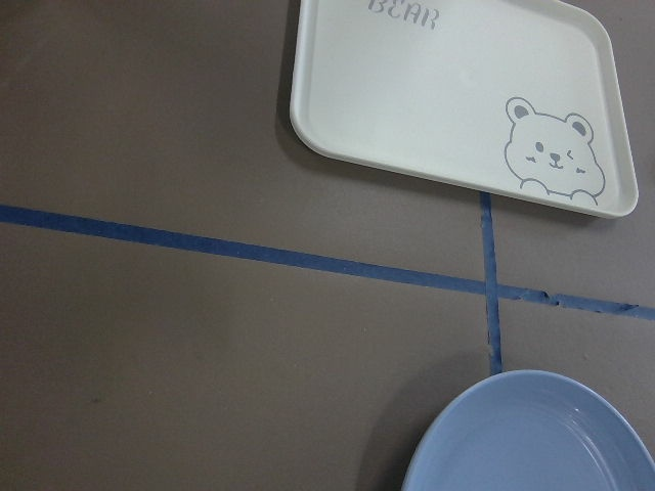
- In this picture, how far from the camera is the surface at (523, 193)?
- Around 36.8 cm.
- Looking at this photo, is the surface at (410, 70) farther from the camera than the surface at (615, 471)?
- Yes.
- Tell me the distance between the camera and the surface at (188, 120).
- Around 31.2 cm.
